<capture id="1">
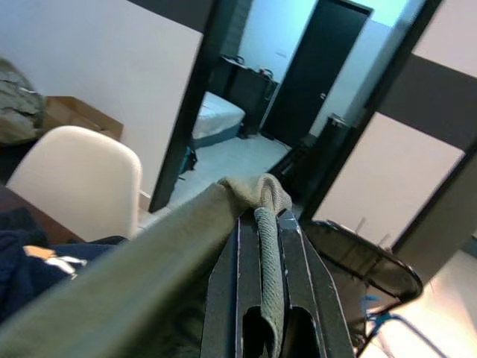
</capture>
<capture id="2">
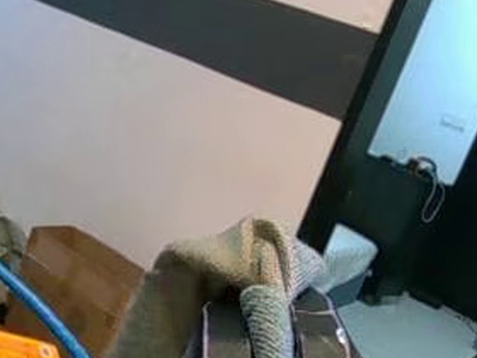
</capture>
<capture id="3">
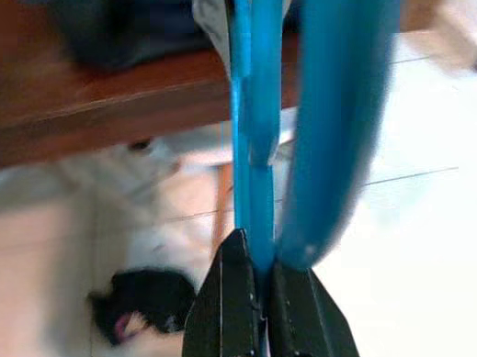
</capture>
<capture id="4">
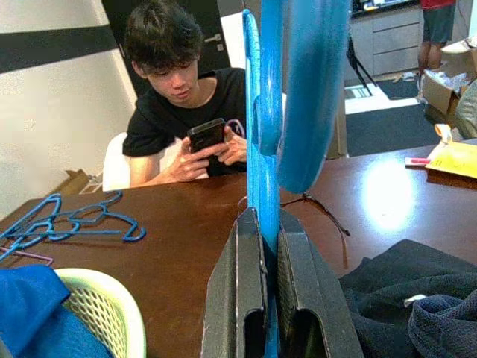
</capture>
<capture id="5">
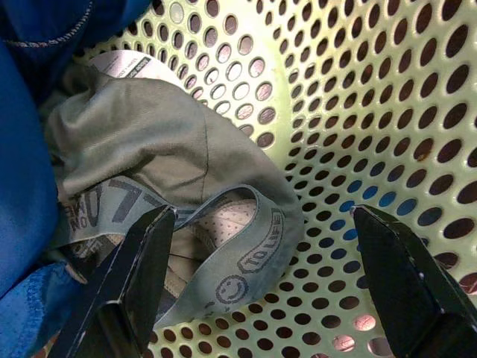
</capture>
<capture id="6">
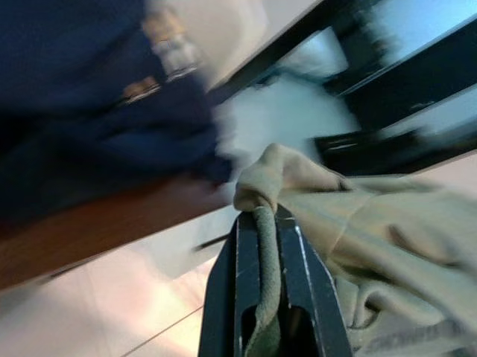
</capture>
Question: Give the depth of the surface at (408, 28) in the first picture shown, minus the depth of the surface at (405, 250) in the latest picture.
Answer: 0.919 meters

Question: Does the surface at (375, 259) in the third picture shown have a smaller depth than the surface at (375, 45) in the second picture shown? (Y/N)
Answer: Y

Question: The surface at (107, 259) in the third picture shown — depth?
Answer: 0.926 meters

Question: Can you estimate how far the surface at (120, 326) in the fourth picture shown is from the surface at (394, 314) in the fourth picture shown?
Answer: 0.242 meters

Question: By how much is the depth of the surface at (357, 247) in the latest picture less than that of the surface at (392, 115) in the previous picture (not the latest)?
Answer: 0.042 meters

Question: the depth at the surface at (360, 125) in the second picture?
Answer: 1.569 meters

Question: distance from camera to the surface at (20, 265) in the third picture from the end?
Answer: 0.528 meters

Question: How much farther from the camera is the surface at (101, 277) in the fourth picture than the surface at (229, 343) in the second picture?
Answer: 0.229 meters

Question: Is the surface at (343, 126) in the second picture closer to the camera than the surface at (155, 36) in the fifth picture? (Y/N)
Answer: N

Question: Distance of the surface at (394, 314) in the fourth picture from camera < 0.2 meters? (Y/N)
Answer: N

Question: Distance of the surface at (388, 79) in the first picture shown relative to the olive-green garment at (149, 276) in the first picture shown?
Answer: 1.223 meters

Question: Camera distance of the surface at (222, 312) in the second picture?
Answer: 0.094 meters

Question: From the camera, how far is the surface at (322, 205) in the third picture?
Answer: 0.068 meters

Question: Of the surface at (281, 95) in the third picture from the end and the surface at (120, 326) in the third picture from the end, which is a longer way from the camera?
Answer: the surface at (120, 326) in the third picture from the end

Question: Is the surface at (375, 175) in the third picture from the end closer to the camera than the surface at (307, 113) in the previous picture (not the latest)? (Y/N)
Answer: N

